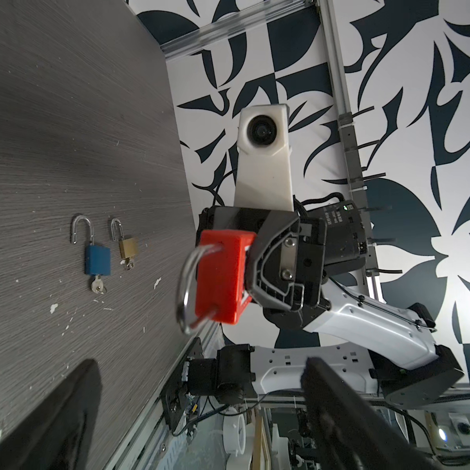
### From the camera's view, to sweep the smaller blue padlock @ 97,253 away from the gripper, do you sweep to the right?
No.

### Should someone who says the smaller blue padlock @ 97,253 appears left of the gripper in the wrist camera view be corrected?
No.

